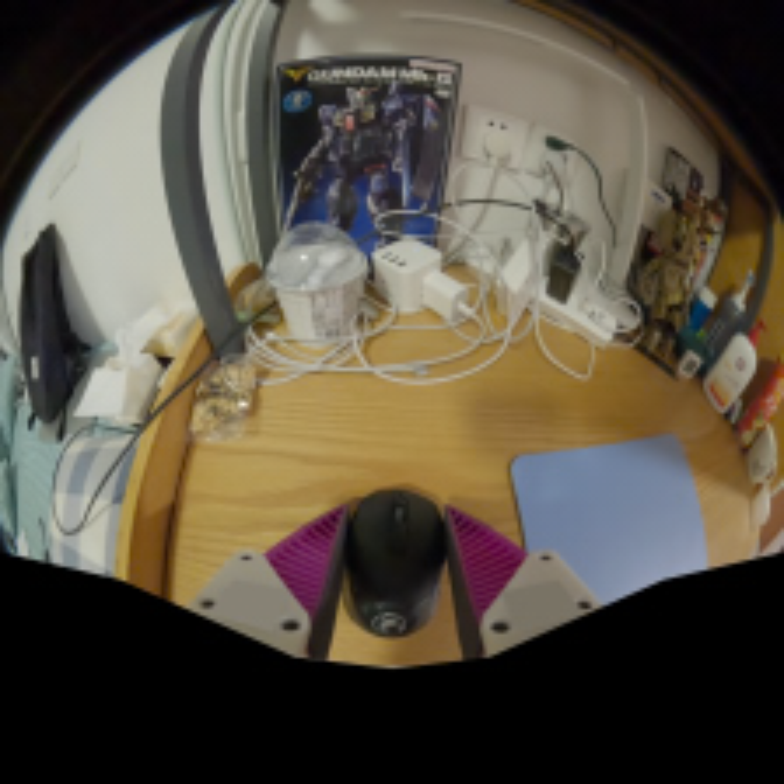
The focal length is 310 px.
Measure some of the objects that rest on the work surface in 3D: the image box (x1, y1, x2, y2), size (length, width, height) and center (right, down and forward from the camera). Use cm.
- clear plastic bag: [189, 354, 256, 441]; [7.8, 5.9, 2.4]; [-14.8, 0.6, 24.4] cm

